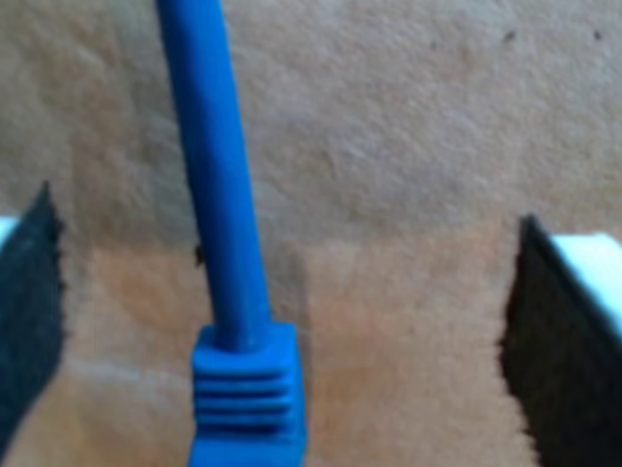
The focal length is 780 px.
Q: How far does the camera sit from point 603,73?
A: around 3.9 in
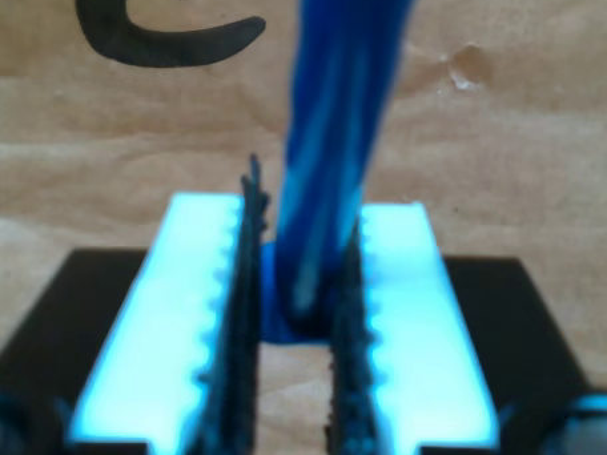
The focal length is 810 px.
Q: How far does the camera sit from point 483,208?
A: around 11.0 in
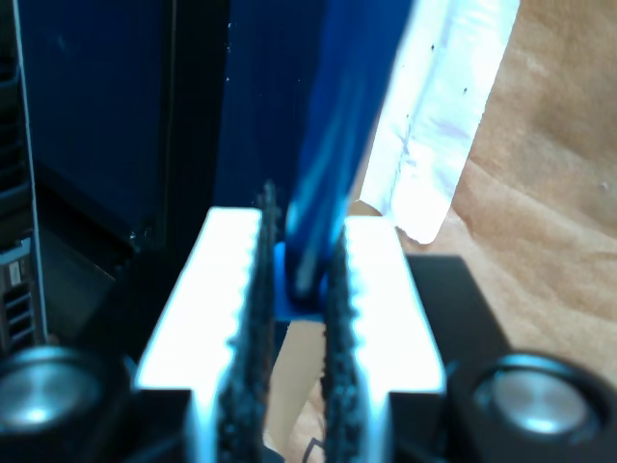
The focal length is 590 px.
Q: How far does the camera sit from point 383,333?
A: around 2.9 in
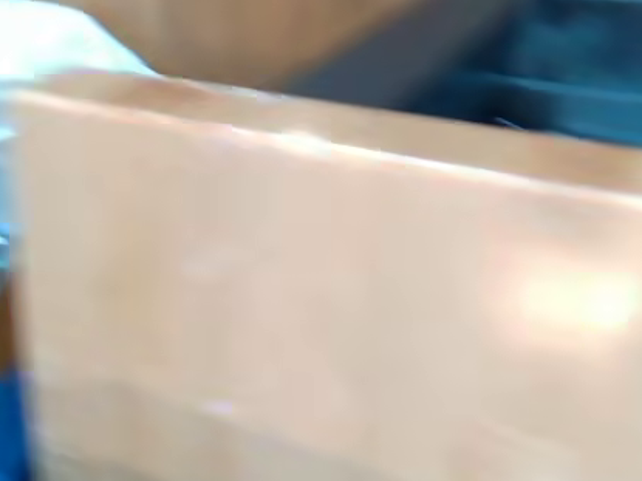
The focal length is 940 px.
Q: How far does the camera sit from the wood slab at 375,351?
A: around 9.5 in
